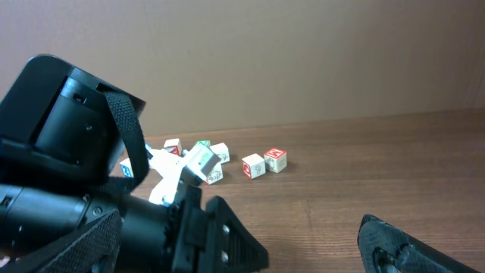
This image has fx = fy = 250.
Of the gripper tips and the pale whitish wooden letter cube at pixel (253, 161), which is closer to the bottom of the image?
The gripper tips.

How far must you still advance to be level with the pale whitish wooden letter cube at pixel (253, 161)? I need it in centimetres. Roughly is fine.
30cm.

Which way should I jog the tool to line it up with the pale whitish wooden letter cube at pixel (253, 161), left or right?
Right.

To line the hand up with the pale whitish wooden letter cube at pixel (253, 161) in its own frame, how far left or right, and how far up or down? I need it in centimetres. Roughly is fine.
Right by 2cm, down by 15cm.

